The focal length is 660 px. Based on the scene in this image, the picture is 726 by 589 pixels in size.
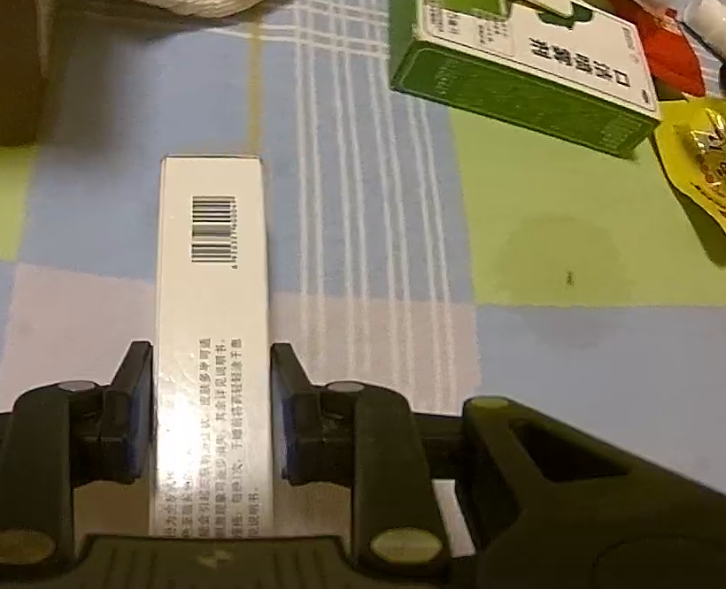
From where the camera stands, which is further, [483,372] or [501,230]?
[501,230]

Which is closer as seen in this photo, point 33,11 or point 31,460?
point 31,460

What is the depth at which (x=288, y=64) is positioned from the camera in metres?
0.229

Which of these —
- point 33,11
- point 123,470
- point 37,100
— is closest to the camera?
point 123,470

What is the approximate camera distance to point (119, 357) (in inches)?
6.93

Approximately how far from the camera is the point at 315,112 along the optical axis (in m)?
0.227

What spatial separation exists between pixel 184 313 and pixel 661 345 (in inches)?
7.68

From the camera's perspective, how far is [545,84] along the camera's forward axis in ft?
0.770

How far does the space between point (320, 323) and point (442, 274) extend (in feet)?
0.154

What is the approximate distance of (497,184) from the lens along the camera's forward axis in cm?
24.5

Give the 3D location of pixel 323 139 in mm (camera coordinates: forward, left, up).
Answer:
(224, 13, 54)

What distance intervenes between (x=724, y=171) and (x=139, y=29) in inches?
10.73

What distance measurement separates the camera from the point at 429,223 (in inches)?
8.98

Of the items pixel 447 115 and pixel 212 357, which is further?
pixel 447 115

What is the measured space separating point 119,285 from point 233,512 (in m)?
0.085

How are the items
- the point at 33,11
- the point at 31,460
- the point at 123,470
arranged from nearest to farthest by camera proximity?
1. the point at 31,460
2. the point at 123,470
3. the point at 33,11

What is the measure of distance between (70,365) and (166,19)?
0.131 meters

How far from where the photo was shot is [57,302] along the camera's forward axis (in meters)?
0.174

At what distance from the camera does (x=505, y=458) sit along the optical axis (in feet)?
0.282

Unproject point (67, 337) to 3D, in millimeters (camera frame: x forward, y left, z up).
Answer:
(172, 82, -14)

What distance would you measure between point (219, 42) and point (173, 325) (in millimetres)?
130

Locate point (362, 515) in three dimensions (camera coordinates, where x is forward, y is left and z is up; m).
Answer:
(0.074, -0.001, -0.026)

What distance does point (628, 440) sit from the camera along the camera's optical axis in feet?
0.749
